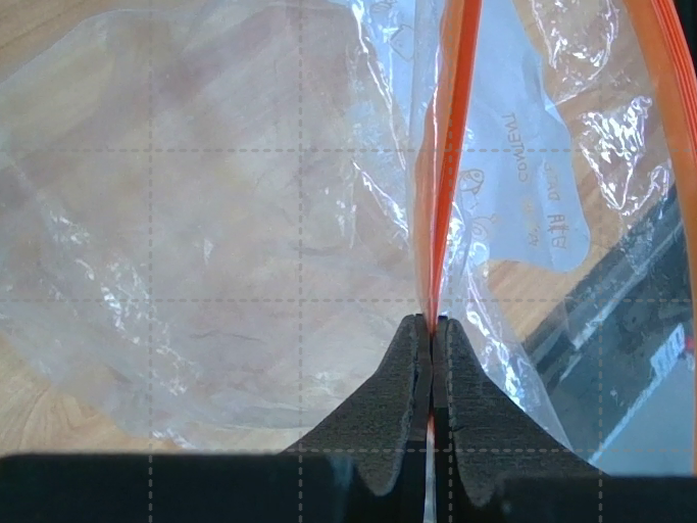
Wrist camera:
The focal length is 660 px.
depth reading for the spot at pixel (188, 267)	30.6 centimeters
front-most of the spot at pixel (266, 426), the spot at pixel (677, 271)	the spot at pixel (266, 426)
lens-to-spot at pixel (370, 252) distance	35.8 centimeters
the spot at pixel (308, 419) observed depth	36.6 centimeters
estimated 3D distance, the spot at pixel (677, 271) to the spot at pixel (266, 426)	37.4 centimeters
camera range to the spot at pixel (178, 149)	28.8 centimeters
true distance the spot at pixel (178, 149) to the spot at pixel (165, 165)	0.8 centimeters
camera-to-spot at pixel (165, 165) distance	28.7 centimeters
